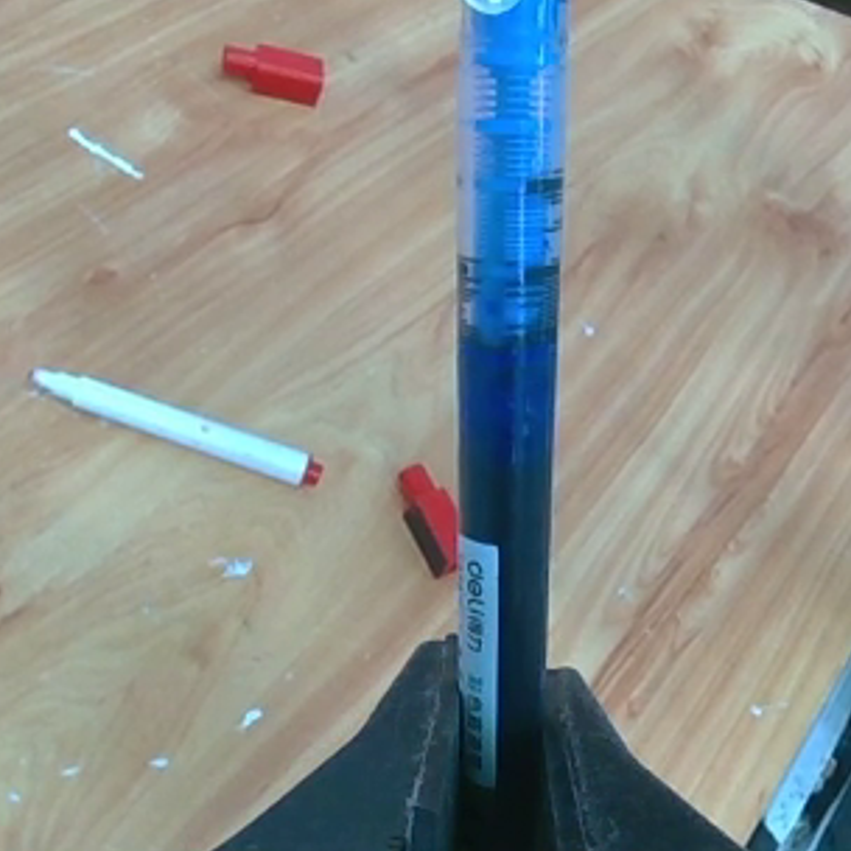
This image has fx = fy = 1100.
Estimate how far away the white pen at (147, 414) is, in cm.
29.8
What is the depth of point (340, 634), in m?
0.311
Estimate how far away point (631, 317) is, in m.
0.407
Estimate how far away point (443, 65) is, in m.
0.422
